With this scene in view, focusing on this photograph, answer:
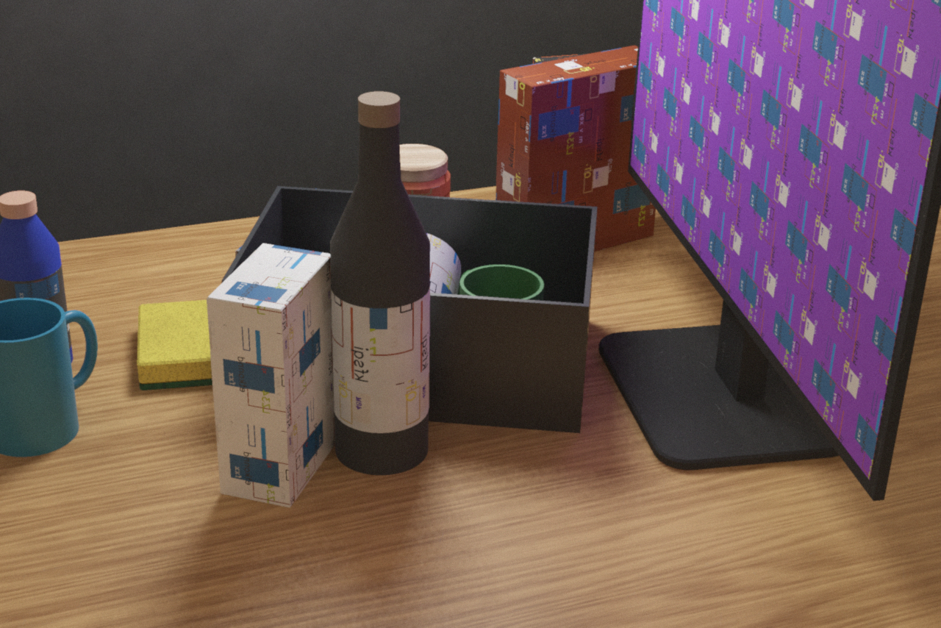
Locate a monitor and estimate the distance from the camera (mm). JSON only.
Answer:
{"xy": [786, 225], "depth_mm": 1073}

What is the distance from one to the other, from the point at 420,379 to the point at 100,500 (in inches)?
10.33

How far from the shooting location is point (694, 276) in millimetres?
1467

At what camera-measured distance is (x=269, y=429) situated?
1069 millimetres

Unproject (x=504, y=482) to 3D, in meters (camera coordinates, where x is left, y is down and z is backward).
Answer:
(-0.027, 0.133, -1.135)

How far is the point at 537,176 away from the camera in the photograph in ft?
4.683

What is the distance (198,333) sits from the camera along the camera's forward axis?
1.282 m

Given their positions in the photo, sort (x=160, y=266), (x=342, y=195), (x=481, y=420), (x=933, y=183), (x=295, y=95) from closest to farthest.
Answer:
(x=933, y=183)
(x=481, y=420)
(x=342, y=195)
(x=160, y=266)
(x=295, y=95)

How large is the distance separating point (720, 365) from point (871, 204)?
0.353m

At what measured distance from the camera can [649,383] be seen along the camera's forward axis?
1.256 metres

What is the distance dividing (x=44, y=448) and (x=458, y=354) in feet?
1.123

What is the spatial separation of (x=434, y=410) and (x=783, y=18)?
424 millimetres

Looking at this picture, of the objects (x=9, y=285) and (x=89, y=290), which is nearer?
(x=9, y=285)

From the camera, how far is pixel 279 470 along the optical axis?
1084 mm

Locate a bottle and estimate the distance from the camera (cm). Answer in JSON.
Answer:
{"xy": [380, 307], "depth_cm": 106.9}

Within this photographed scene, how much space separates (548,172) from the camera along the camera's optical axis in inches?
56.43

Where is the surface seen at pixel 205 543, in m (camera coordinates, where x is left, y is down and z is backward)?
(0.195, 0.169, -1.057)

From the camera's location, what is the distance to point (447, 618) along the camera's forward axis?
0.988m

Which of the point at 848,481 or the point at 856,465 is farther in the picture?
the point at 848,481
